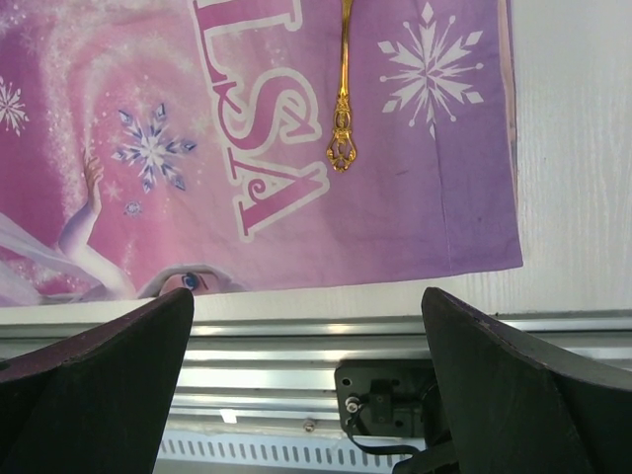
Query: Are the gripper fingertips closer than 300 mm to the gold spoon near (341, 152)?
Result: Yes.
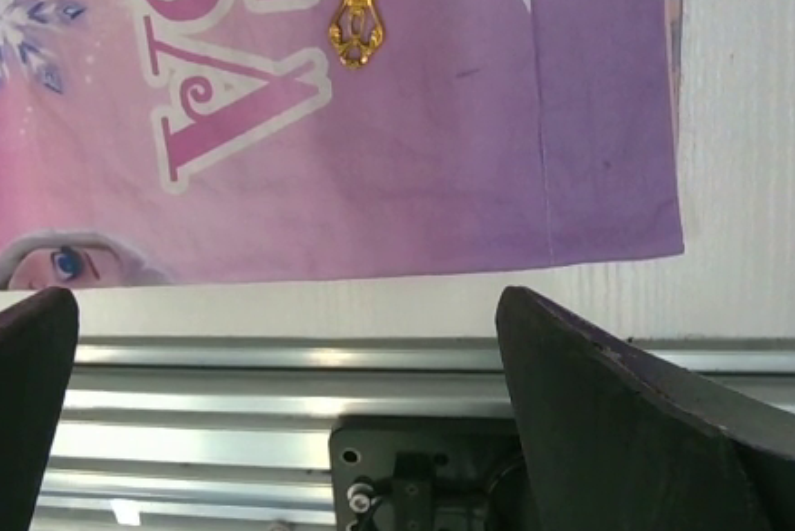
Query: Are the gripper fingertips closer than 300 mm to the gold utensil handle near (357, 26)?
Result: Yes.
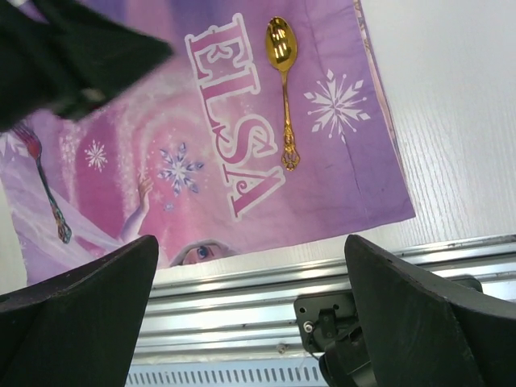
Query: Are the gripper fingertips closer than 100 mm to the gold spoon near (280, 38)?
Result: No.
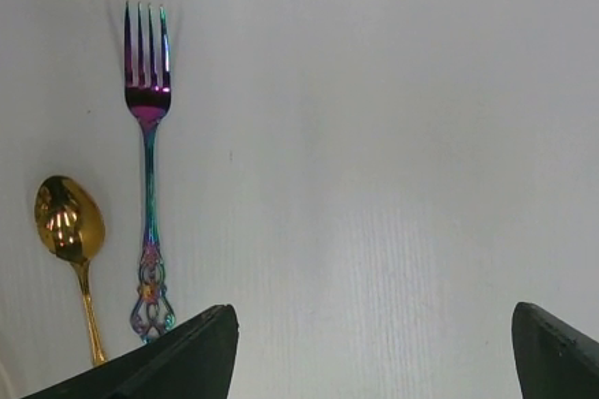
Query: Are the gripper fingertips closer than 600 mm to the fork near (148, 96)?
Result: Yes.
